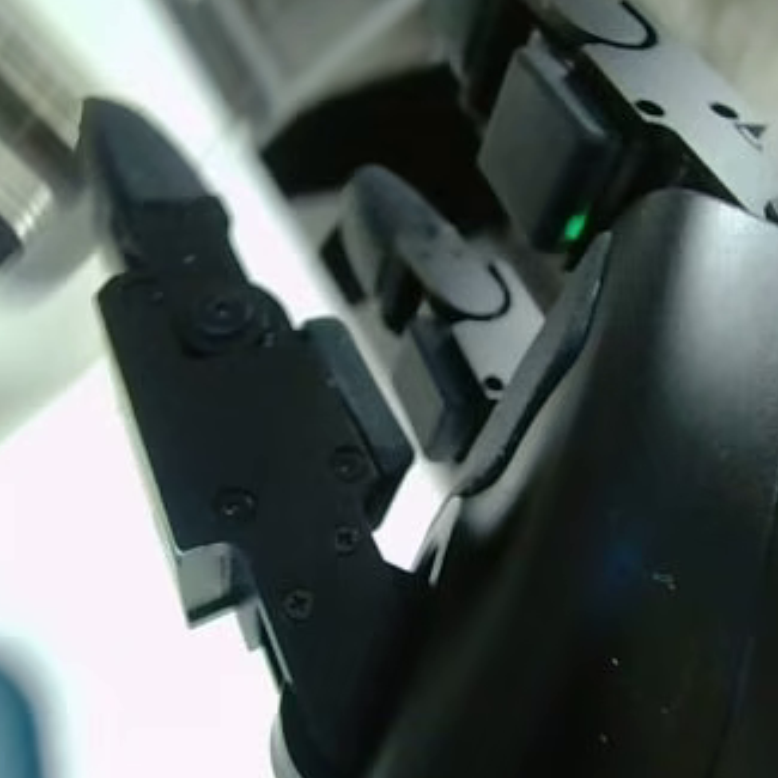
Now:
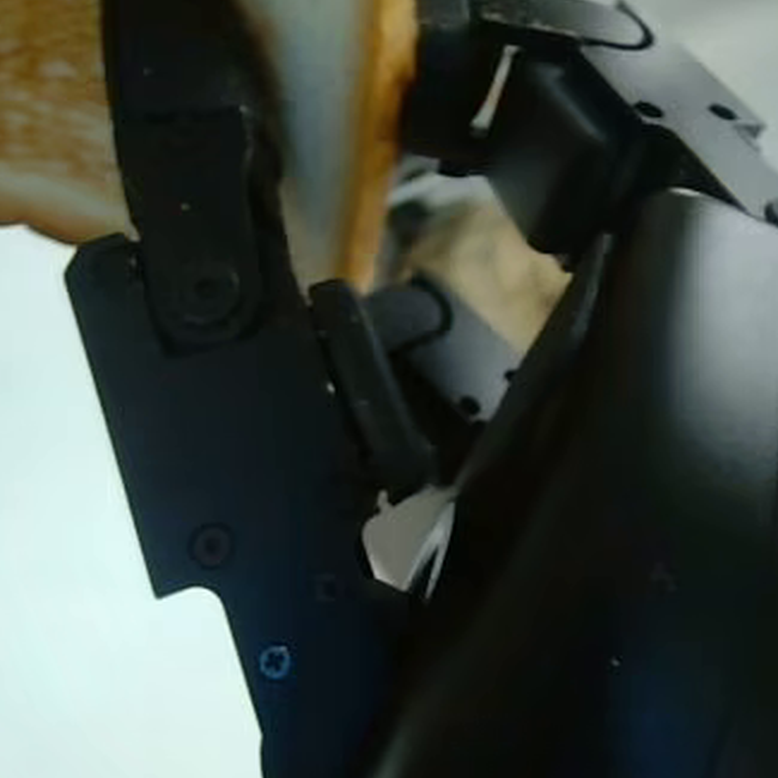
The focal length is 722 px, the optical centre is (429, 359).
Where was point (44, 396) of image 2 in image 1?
hidden
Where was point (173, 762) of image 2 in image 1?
out of view
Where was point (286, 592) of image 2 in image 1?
on the gripper
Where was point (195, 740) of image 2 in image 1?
out of view
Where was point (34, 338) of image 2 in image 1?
hidden
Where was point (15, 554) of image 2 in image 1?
hidden
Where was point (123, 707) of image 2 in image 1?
hidden
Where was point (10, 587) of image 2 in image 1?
hidden
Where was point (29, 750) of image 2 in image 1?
out of view
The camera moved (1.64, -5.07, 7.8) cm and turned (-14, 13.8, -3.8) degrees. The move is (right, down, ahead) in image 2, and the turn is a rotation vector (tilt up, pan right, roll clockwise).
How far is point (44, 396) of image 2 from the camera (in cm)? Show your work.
In image 1: hidden, so can't triangulate
Depth: about 37.8 cm
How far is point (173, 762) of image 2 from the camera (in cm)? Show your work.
In image 1: out of view, so can't triangulate
Depth: about 38.1 cm
